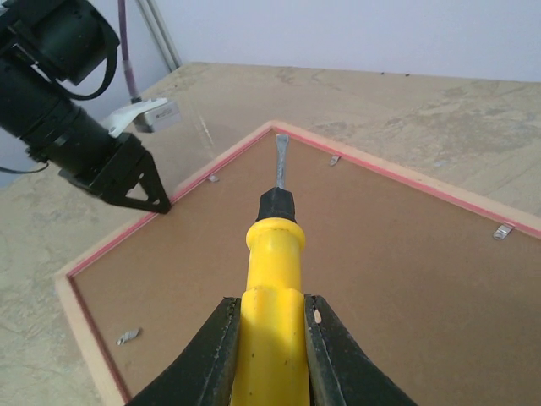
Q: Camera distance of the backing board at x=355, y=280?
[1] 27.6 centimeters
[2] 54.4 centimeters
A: [1]
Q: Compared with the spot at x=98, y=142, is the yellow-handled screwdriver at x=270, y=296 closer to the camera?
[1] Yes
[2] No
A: [1]
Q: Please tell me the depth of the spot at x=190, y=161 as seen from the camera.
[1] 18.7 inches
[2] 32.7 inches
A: [1]
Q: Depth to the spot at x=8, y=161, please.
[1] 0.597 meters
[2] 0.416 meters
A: [1]
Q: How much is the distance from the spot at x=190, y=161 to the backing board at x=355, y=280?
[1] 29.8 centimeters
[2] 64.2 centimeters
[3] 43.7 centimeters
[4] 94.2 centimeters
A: [1]
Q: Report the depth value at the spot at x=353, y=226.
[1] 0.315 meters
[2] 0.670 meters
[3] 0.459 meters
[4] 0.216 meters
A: [1]
